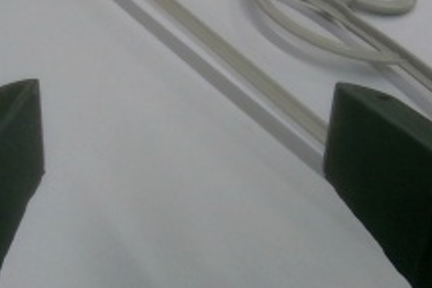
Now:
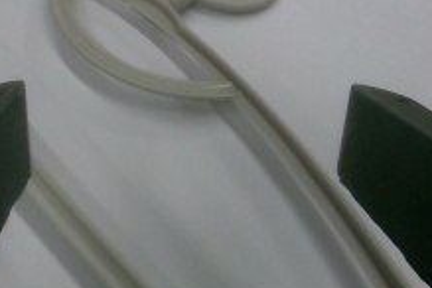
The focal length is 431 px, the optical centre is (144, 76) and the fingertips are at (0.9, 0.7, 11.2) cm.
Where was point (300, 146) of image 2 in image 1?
out of view
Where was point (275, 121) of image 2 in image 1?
out of view
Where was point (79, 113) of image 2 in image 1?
[285, 68]
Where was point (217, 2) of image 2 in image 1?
[371, 5]
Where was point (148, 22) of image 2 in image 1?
[322, 14]
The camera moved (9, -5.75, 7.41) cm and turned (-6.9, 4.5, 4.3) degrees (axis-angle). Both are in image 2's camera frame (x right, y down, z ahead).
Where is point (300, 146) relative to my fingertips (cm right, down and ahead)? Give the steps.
Same point in image 1: out of view, so can't triangulate
Depth by eye ≈ 16.8 cm
Right of the camera = (x - centre x) × depth / focal length = (300 - 144) × 16.8 / 431 = 6.1 cm
Down from the camera = (y - centre y) × depth / focal length = (146 - 76) × 16.8 / 431 = 2.7 cm
From the fingertips = (right, down, depth) - fingertips = (6.1, 2.7, 16.8) - (0.9, 0.7, 11.2) = (5.2, 2.0, 5.6) cm
Between the fingers? no
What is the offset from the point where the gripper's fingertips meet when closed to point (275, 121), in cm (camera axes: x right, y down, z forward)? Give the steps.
Same point in image 1: out of view, so can't triangulate
Depth by eye ≈ 17.2 cm
Right of the camera = (x - centre x) × depth / focal length = (275 - 144) × 17.2 / 431 = 5.2 cm
Down from the camera = (y - centre y) × depth / focal length = (121 - 76) × 17.2 / 431 = 1.8 cm
From the fingertips = (right, down, depth) - fingertips = (5.2, 1.8, 17.2) - (0.9, 0.7, 11.2) = (4.3, 1.1, 6.0) cm
Between the fingers? no
